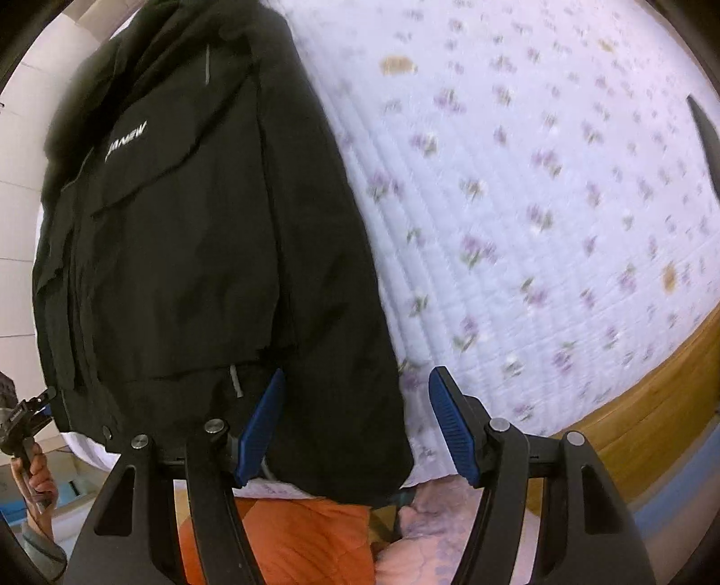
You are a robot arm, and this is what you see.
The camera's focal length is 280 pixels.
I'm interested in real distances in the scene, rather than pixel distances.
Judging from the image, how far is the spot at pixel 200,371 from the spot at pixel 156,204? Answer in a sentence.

The estimated distance from the spot at pixel 156,204 to the spot at pixel 200,371 is 11.0cm.

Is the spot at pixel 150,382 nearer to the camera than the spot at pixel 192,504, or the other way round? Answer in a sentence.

Looking at the spot at pixel 192,504 and the spot at pixel 150,382, what sits nearer the lens is the spot at pixel 192,504.

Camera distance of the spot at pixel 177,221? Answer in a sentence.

The camera is separated from the spot at pixel 177,221 by 13.1cm.

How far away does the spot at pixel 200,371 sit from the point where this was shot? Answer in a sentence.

From the look of it, the spot at pixel 200,371 is 12.9cm from the camera.

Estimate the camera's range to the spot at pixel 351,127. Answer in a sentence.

The distance from the camera to the spot at pixel 351,127 is 12.3cm.

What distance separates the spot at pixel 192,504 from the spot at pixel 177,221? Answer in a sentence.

The straight-line distance between the spot at pixel 192,504 and the spot at pixel 177,221 is 14.4cm.

